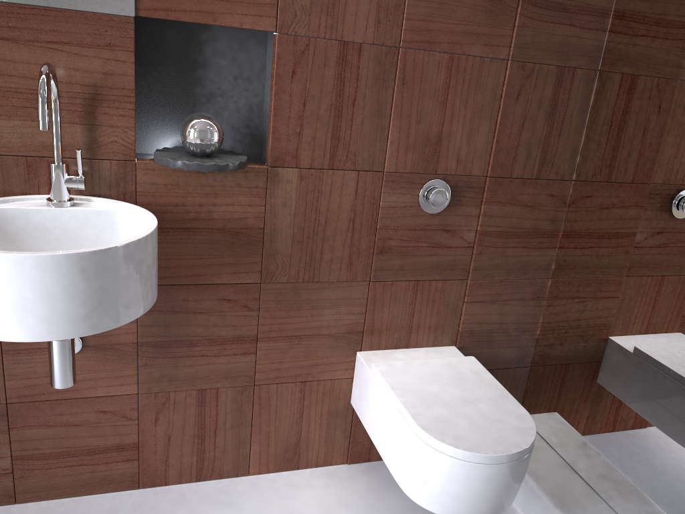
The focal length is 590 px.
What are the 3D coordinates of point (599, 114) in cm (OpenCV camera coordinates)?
(73, -41, 168)

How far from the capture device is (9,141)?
1.31 metres

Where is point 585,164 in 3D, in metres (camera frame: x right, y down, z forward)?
(0.71, -0.27, 1.74)

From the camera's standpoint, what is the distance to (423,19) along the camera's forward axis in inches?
58.5

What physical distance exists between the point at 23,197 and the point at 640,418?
5.27 ft

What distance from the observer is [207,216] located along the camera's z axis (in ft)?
4.91

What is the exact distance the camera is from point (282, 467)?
1.84 metres

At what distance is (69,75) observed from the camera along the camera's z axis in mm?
1299

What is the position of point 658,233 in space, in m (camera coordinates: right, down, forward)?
(0.79, -0.06, 1.49)

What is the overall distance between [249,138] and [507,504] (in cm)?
112

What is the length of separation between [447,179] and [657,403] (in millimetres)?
787

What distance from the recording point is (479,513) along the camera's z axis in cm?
139

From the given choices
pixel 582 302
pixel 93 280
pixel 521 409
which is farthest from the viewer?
pixel 582 302

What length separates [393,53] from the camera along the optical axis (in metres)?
1.50

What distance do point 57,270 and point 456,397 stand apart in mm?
997

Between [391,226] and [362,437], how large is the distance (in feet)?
2.29

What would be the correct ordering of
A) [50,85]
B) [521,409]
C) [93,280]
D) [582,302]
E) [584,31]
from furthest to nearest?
[582,302]
[584,31]
[521,409]
[50,85]
[93,280]

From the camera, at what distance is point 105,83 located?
133 cm

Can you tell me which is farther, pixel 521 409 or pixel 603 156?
pixel 603 156

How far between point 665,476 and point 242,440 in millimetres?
1135

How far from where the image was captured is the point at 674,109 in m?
1.44

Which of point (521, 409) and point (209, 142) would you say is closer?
point (209, 142)

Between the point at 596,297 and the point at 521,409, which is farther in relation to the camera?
the point at 596,297
